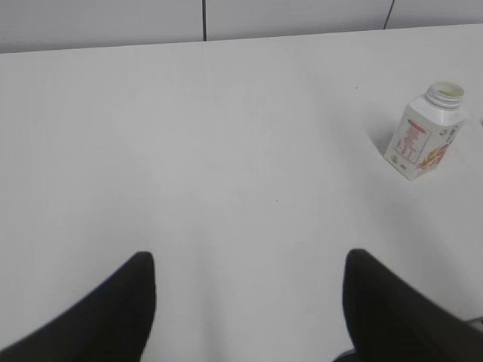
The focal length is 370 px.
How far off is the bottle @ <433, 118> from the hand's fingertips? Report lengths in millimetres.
339 millimetres
